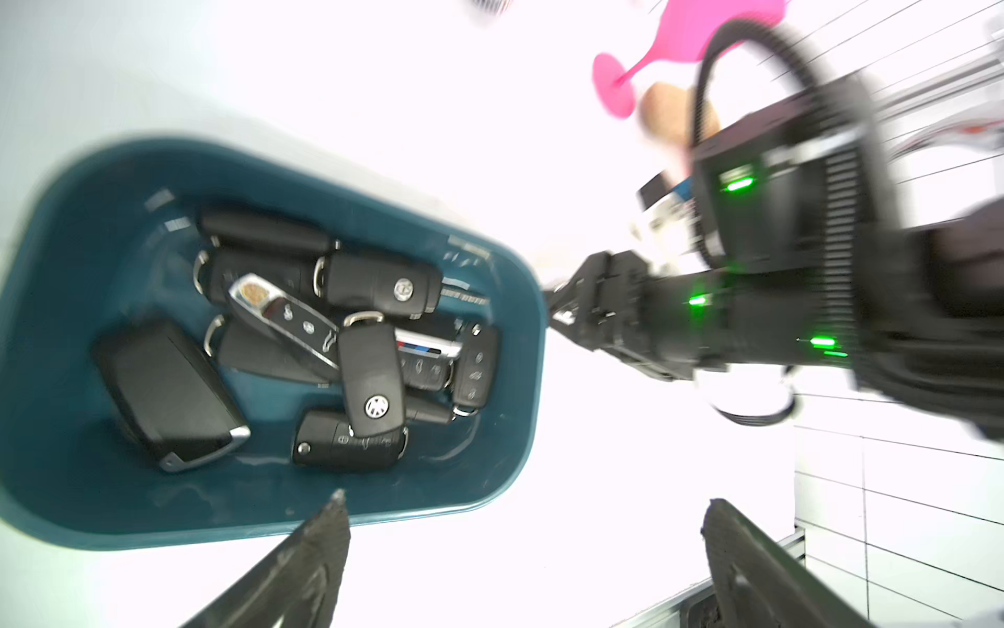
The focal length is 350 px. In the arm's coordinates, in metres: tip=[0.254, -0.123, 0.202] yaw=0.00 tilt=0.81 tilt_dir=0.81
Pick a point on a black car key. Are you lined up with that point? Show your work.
Black car key: at (367, 343)
Where the gripper would land if lowered vertically: (380, 425)
Offset right in the picture ≈ -0.008 m
Offset up in the picture ≈ 0.044 m
Picture right, in the arm's axes = (cos(yaw), sin(yaw)) = (cos(0.00), sin(0.00)) = (1.000, 0.000)
Picture up, in the arm's axes = (-sin(yaw), cos(yaw)) = (0.000, 1.000)
Move = offset right * picture right + offset up * picture up = -0.008 * (1.000, 0.000) + 0.044 * (0.000, 1.000) = (-0.008, 0.044) m
Target = tip + move = (0.254, -0.123) + (-0.008, 0.044) = (0.246, -0.079) m
Length of the move = sqrt((-0.008)^2 + 0.044^2) = 0.045 m
Lined up (within 0.02 m)? 0.045 >= 0.02, so no
